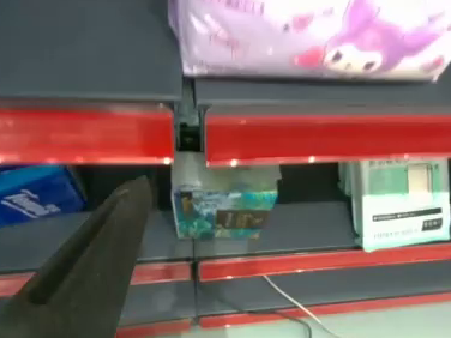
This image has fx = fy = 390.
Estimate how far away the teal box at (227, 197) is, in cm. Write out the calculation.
Real size ≈ 13.7 cm
Edges: (172, 194), (275, 201)
Size in pixels = √((275 − 172)² + (201 − 194)²) = 103 px
Depth = focal length × real size ÷ size in pixels = 390 × 13.7 ÷ 103 = 51.9 cm
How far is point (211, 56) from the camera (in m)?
0.261
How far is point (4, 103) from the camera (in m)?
0.251
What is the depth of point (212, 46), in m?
0.251
